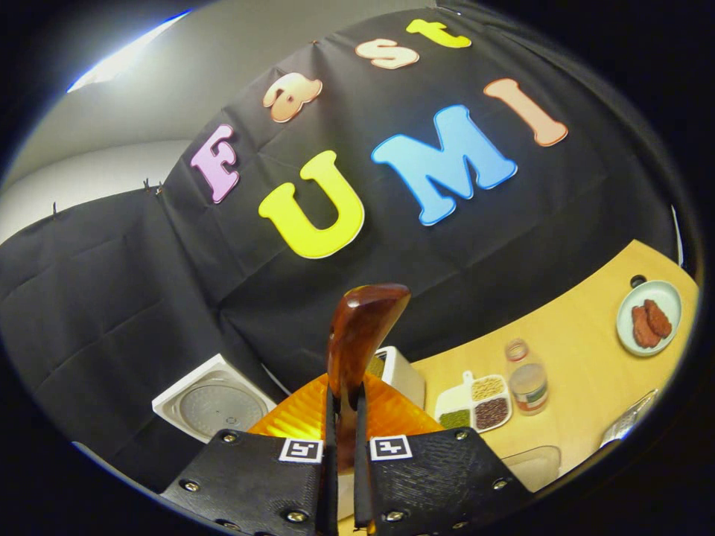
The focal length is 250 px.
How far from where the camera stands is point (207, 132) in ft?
2.54

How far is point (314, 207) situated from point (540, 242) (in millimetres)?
697

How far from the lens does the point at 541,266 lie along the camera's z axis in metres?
0.55

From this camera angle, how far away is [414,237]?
66.8cm

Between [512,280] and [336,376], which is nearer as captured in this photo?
[336,376]

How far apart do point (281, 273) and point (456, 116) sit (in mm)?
824

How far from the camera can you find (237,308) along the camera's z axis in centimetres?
94.1

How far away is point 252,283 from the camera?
87.5 cm

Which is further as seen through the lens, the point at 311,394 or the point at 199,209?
the point at 199,209

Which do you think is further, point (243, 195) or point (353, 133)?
point (243, 195)

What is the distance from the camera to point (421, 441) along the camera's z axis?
6.2cm

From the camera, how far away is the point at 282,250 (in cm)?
79.7

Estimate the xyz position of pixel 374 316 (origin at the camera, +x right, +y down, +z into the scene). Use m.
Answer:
(0.006, 0.021, 0.089)

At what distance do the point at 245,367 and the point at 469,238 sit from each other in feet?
3.88

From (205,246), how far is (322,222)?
0.58 m

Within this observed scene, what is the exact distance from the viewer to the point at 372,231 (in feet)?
2.30

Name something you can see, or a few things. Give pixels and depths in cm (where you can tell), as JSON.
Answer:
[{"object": "white toaster", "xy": [397, 372], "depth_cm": 44.7}, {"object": "wooden spoon", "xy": [363, 327], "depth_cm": 9.0}, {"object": "cooker lid", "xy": [211, 406], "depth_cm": 34.2}, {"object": "small bottle", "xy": [523, 383], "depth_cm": 23.3}, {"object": "wooden table", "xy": [579, 350]}, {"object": "clear container", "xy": [535, 465]}]

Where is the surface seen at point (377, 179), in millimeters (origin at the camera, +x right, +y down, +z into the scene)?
(60, -290, 651)
